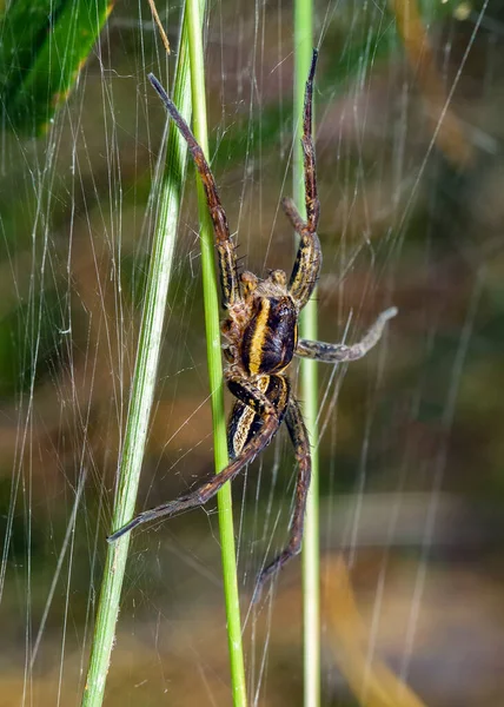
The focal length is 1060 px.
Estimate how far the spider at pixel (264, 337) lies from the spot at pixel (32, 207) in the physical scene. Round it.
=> 2cm
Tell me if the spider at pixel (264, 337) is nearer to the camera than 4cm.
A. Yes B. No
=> B
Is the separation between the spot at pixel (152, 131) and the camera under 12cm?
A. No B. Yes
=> B
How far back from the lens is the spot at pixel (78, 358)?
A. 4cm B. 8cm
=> B
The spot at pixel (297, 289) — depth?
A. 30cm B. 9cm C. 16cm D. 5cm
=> B
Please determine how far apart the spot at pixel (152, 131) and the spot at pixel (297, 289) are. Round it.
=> 2cm
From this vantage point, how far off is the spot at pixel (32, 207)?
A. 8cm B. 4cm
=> A
